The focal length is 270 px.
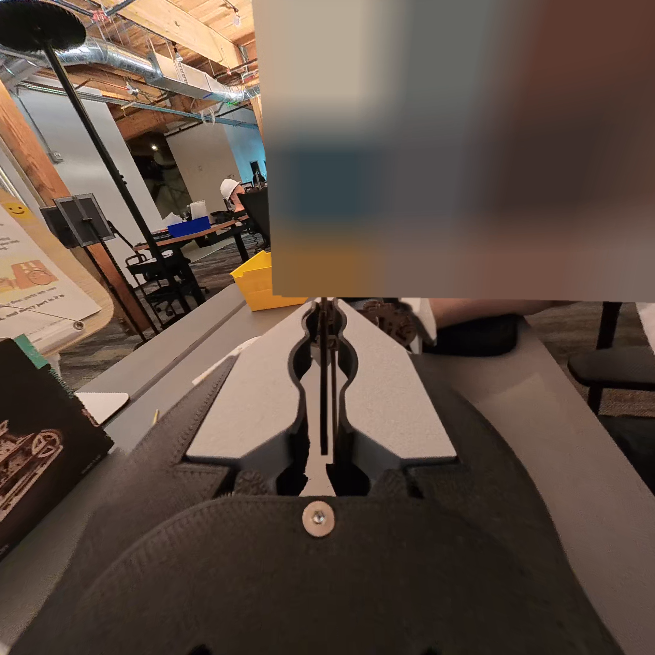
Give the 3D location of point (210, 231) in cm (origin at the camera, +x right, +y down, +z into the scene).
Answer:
(-99.7, -81.9, 234.4)

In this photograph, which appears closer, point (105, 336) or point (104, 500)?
point (104, 500)

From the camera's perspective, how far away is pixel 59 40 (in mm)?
1423

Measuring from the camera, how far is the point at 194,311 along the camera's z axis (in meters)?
0.772

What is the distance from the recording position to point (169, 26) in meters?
3.628

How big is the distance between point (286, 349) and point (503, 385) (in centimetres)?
29.4

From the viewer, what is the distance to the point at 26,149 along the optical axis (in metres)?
2.112

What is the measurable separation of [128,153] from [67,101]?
91.5 centimetres

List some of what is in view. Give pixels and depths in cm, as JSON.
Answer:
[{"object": "pale laser-cut wooden gear assembly", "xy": [324, 389], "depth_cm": 14.6}, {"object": "dark printed box", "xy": [39, 439], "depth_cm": 27.8}]

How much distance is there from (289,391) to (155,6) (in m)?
5.629

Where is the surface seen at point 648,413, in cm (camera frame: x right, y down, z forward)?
(113.3, 30.3, 97.0)

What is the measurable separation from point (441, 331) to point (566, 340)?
1442 mm

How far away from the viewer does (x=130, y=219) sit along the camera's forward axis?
478.7 centimetres

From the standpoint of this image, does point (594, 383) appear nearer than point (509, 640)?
No

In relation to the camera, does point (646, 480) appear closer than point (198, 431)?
No

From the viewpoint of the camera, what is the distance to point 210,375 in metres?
0.088

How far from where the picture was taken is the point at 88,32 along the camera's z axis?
3.224 meters

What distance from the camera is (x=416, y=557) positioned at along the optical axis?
0.149 ft
